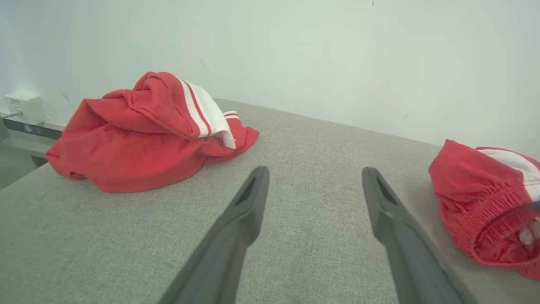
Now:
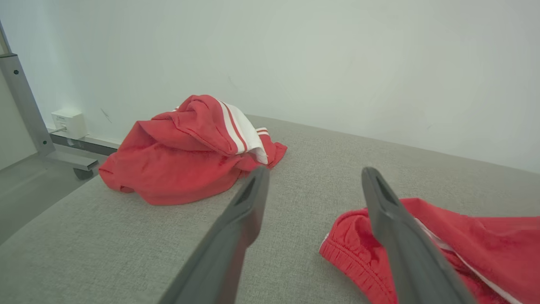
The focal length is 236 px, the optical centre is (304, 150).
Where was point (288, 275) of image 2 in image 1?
[254, 264]
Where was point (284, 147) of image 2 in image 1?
[256, 132]
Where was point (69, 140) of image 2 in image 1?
[27, 126]
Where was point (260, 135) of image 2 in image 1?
[229, 118]
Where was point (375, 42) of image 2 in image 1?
[353, 26]
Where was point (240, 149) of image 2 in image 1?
[203, 132]
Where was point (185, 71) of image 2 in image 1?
[152, 51]
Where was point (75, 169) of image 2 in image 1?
[33, 157]
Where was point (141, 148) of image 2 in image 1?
[90, 129]
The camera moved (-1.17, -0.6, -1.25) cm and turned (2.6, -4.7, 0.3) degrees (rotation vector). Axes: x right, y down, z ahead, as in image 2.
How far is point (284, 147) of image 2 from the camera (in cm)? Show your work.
Match in image 1: (256, 132)
Lens distortion: small
Without the rotation = (256, 132) rotated by (-2.6, 4.7, -0.3) degrees = (276, 143)
Disparity in x = 276 - 284 = -8 px, too small to triangulate
Depth by eye ≈ 36.6 cm
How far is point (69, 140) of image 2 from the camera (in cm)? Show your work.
Match in image 1: (27, 126)
Lens distortion: too large to triangulate
Depth by eye ≈ 82.4 cm
